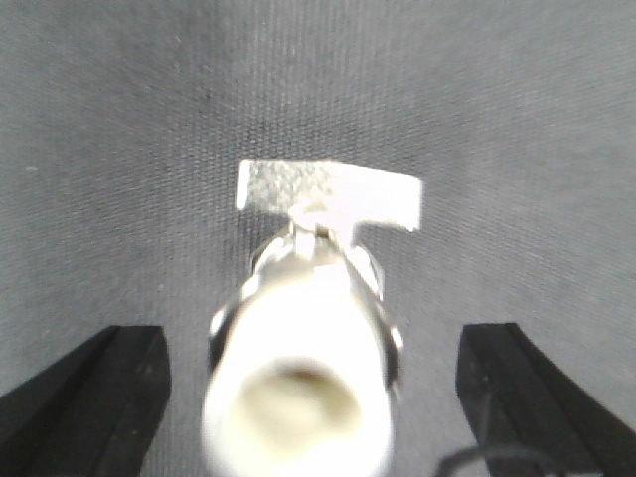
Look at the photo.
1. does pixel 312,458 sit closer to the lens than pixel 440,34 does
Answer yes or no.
Yes.
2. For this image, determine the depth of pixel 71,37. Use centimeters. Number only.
17.6
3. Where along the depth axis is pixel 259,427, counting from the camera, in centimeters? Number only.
11.2
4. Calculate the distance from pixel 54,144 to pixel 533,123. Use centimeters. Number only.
17.4
